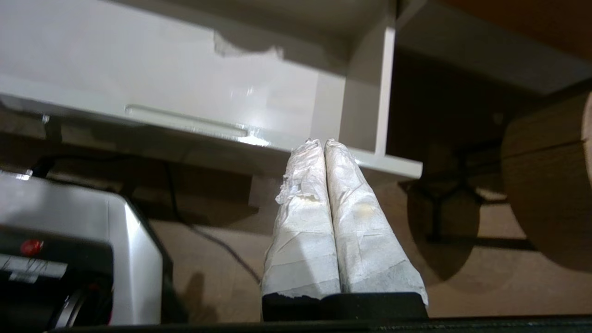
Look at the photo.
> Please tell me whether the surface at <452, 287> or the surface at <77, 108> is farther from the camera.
The surface at <452, 287>
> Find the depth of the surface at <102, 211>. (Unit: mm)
About 573 millimetres
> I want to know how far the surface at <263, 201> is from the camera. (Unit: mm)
About 914 millimetres
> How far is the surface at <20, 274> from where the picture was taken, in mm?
About 536 millimetres
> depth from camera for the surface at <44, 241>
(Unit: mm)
About 548 millimetres
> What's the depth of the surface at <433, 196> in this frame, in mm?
About 1085 millimetres
